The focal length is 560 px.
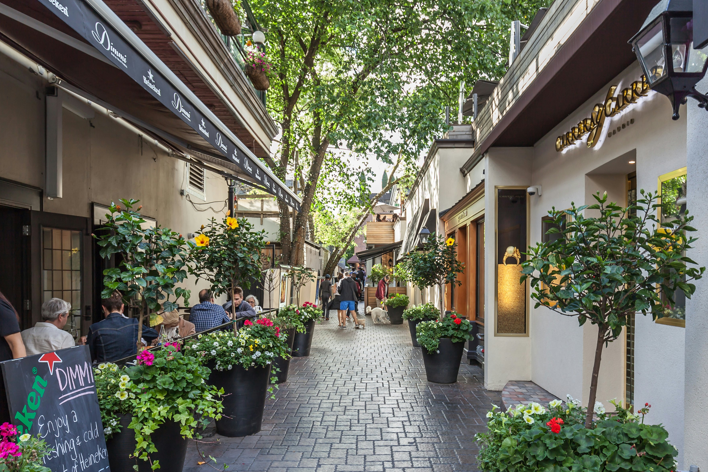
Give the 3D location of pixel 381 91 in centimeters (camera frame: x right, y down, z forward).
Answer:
(72, -346, 1378)

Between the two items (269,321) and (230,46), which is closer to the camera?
(269,321)

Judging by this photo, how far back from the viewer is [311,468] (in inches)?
191

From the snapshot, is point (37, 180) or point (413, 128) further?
point (413, 128)

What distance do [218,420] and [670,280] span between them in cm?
469

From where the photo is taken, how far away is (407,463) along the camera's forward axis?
494 cm

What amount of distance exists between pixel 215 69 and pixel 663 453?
24.4 ft

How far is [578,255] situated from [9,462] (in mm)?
2774

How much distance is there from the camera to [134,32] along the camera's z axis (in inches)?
210

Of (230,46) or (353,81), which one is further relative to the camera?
(353,81)

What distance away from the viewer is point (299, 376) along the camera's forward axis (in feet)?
30.7

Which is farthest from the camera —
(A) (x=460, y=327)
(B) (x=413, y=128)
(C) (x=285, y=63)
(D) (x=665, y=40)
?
(C) (x=285, y=63)

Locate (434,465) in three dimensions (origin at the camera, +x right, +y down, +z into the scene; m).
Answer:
(0.73, 2.07, 4.88)

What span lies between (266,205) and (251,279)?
43.1 ft

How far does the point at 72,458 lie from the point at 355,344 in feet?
36.5

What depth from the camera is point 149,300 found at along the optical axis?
497 centimetres

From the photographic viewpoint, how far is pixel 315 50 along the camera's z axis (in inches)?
591

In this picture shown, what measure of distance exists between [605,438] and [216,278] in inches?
251

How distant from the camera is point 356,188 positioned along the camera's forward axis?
18.4m

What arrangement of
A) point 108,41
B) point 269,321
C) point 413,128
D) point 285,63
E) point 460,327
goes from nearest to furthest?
point 108,41
point 269,321
point 460,327
point 413,128
point 285,63

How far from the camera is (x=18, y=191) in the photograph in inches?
243

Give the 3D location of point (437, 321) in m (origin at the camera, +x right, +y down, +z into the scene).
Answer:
(1.31, 1.33, 8.49)

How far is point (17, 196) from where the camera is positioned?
6.14 m
